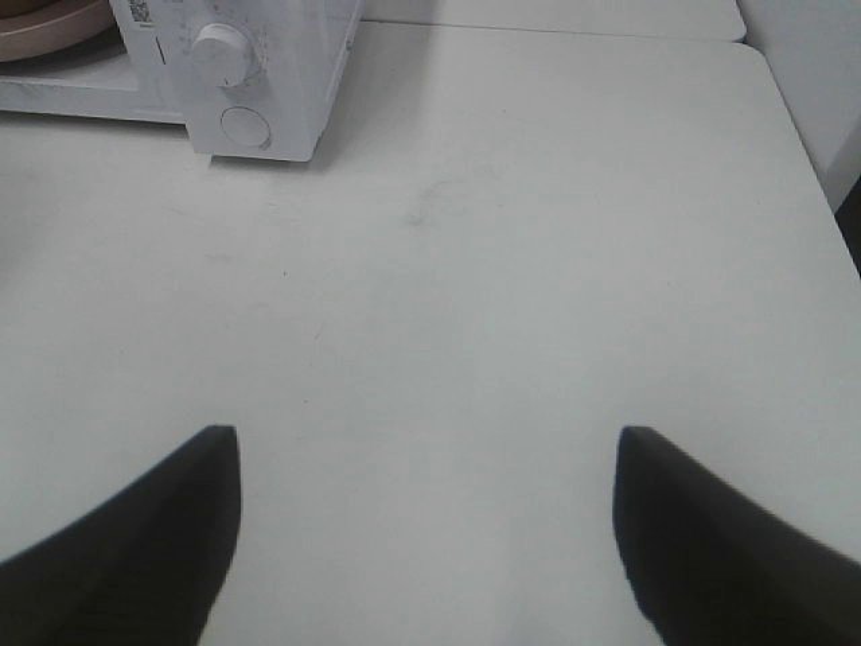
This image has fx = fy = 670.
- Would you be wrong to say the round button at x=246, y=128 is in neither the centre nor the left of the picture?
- Yes
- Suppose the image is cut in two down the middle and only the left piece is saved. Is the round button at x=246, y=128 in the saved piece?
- Yes
